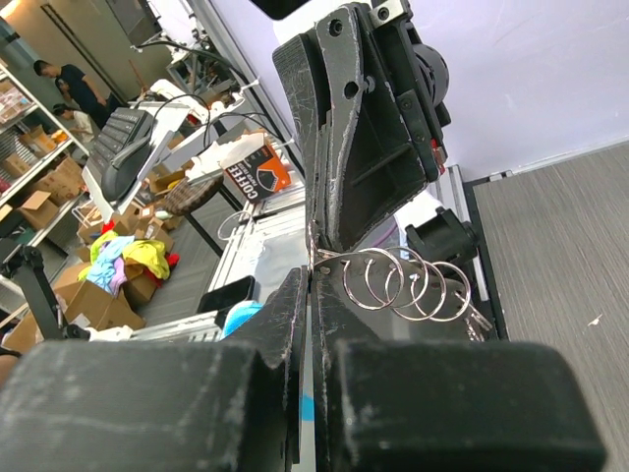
Question: How far does the camera sit from the point at 100,87 (m)?
Answer: Around 4.58 m.

Question: What's the depth to the point at 551,84 (m)?
Answer: 0.65 m or so.

Question: How far does the camera sit from the point at 574,125 (m)?
Answer: I'd estimate 0.70 m.

